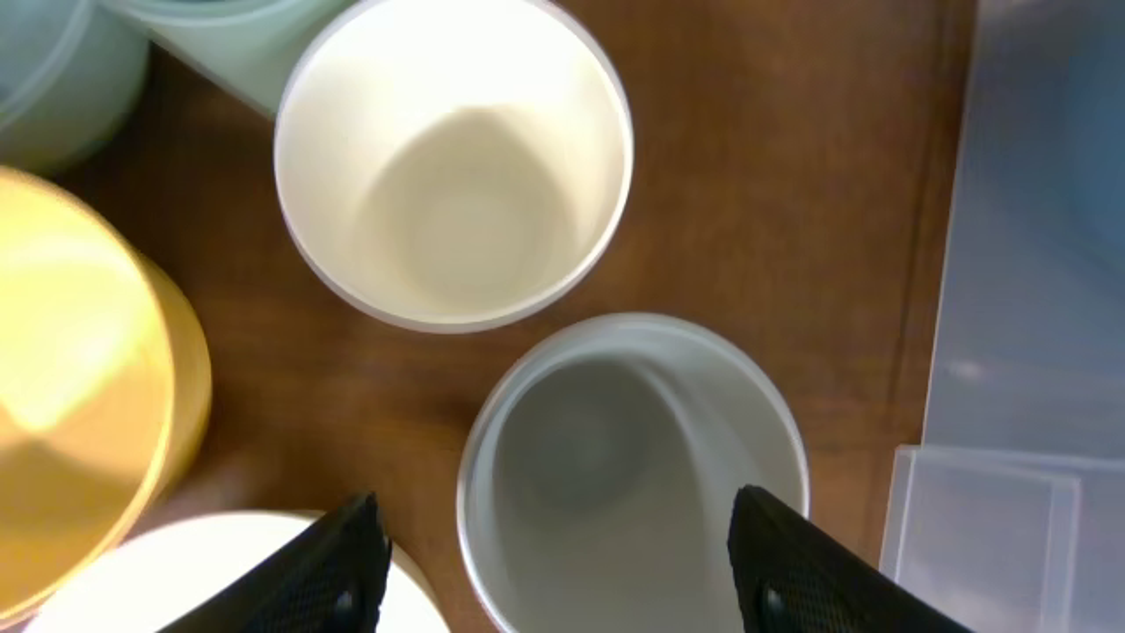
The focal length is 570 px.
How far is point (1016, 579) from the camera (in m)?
0.216
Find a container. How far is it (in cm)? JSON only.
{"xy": [102, 349], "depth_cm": 19.1}
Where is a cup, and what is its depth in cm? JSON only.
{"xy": [454, 138], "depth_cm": 19.0}
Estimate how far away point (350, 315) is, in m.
0.202
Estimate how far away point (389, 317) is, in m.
0.121
